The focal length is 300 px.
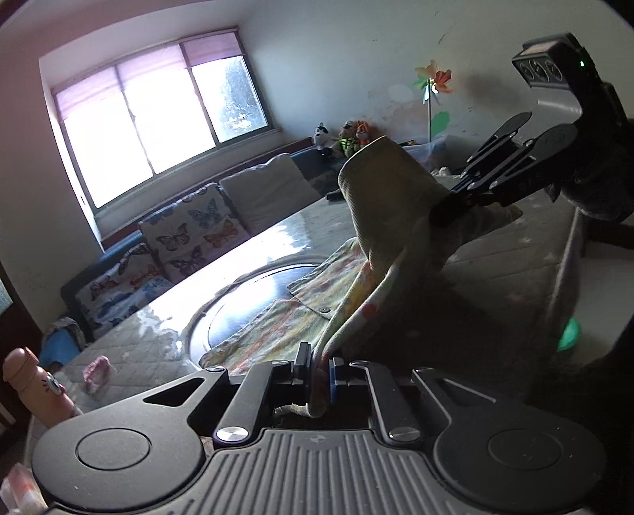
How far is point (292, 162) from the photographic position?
2115 mm

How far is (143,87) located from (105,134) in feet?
1.90

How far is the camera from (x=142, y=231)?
1.62 m

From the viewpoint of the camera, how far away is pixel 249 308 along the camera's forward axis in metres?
0.45

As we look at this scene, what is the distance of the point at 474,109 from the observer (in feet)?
4.47

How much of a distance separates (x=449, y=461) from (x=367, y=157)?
8.18 inches

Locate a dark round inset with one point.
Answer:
(254, 297)

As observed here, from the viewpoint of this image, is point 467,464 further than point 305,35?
No

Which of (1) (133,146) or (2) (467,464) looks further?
(1) (133,146)

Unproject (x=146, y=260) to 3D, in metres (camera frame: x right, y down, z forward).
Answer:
(-1.093, -0.114, 1.630)

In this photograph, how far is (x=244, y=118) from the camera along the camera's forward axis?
8.961 feet

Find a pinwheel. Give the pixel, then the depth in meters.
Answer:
(434,81), 1.325 meters

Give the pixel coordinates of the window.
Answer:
(159,123)

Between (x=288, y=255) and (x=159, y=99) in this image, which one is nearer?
(x=288, y=255)

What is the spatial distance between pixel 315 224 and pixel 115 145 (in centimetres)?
255.0

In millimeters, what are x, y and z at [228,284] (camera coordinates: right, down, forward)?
(-180, 12, 562)

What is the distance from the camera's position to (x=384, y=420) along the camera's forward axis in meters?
0.07

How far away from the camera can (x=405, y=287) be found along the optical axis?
19.0cm

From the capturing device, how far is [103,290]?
145.3cm

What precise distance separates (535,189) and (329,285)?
0.969ft

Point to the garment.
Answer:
[277, 325]
